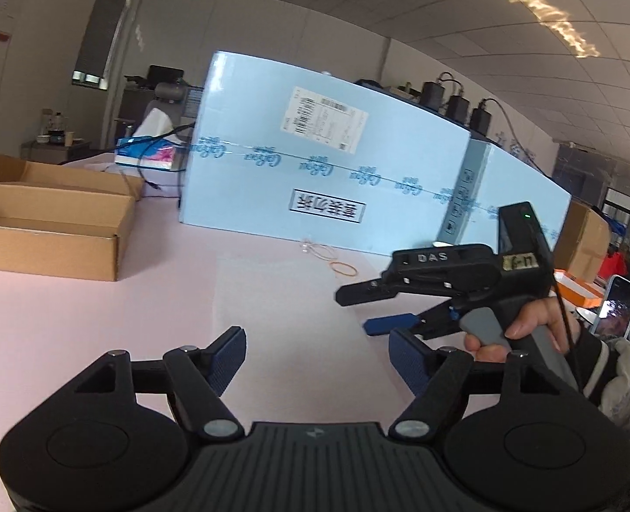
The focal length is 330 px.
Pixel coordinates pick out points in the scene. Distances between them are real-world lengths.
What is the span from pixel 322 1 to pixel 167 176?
3.912 metres

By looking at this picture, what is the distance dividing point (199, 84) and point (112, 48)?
1.260 metres

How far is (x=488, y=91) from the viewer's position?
4481 millimetres

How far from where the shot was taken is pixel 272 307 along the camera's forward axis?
0.339m

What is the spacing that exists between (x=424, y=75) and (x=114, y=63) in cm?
424.8

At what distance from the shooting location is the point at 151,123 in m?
0.659

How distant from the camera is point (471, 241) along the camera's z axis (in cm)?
67.2

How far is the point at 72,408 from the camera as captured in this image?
0.053 metres

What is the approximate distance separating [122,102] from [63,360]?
4.011m

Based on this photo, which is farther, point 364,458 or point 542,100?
point 542,100

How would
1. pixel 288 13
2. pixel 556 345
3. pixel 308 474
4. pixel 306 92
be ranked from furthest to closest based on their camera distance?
pixel 288 13, pixel 306 92, pixel 556 345, pixel 308 474

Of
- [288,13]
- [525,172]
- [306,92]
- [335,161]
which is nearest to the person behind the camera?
[306,92]

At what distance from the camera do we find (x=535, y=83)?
10.557 ft

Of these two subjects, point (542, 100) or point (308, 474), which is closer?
point (308, 474)

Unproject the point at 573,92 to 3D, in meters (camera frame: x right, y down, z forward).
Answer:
(3.317, -2.091, 2.791)

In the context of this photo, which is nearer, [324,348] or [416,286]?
[416,286]

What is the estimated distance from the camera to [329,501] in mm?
40

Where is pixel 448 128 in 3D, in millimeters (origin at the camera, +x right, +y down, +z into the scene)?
(248, -235, 538)

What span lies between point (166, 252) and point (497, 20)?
3555 mm

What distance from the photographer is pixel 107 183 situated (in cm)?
50.5

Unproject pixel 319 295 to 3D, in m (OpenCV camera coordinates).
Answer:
(0.005, 0.048, 0.394)

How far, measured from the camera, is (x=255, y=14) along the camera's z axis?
10.768ft

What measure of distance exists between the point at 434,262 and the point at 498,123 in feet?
19.880
